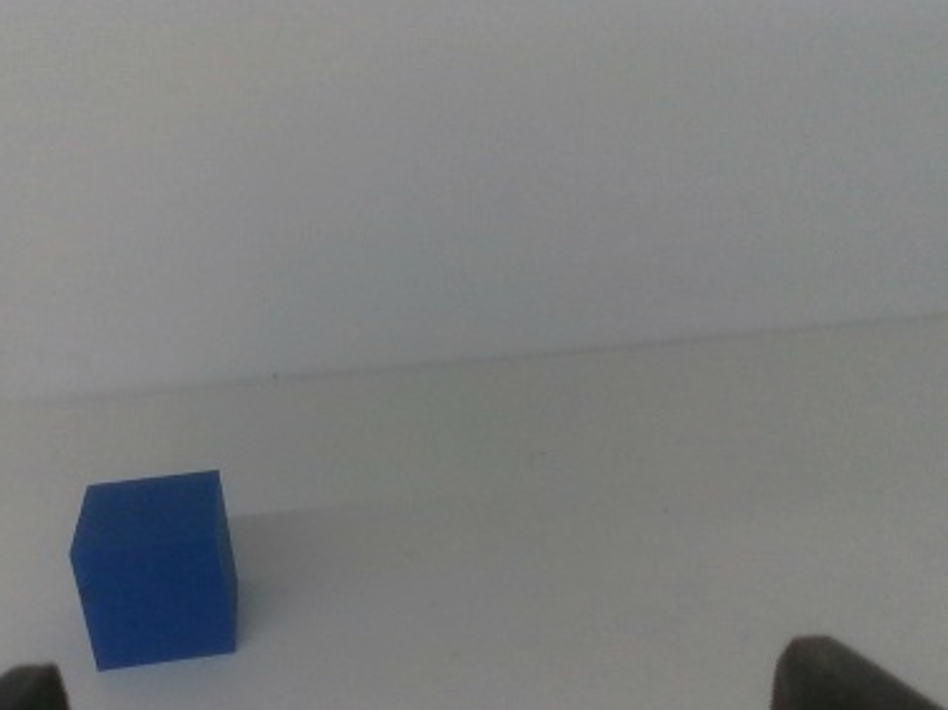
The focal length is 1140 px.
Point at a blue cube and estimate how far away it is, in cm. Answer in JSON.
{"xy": [152, 554], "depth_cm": 39.8}
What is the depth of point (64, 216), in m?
0.597
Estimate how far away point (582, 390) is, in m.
0.604
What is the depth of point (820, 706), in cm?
10.4
